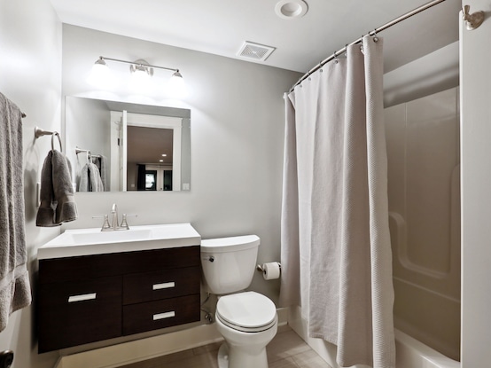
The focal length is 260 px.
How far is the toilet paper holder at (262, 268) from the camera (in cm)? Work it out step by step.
Opposite edges: (257, 266), (280, 267)
Actual size ≈ 21.3 cm
Size in pixels = √((280 - 257)² + (267 - 266)²) = 23 px
Depth = focal length · actual size / size in pixels = 260 · 21.3 / 23 = 240.8 cm
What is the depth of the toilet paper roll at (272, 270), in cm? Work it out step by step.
Opposite edges: (271, 262), (271, 280)
Actual size ≈ 15.4 cm
Size in pixels = 280 - 262 = 18 px
Depth = focal length · actual size / size in pixels = 260 · 15.4 / 18 = 222.4 cm
